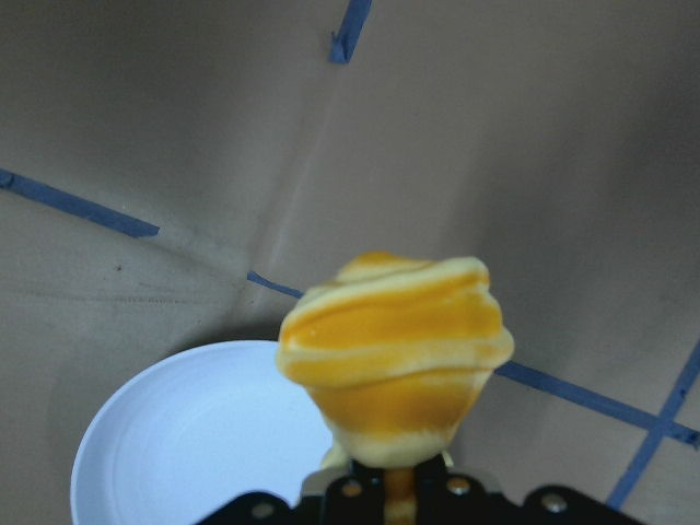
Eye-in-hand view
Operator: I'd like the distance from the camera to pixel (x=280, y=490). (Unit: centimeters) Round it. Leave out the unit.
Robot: 30
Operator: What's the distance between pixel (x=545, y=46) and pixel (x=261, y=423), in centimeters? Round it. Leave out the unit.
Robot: 25
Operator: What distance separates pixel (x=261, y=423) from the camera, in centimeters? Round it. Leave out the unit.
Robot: 29
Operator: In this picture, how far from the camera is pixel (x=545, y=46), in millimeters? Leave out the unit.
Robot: 246
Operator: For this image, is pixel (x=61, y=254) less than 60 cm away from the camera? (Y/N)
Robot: Y
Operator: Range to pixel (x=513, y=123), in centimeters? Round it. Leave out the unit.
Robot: 25
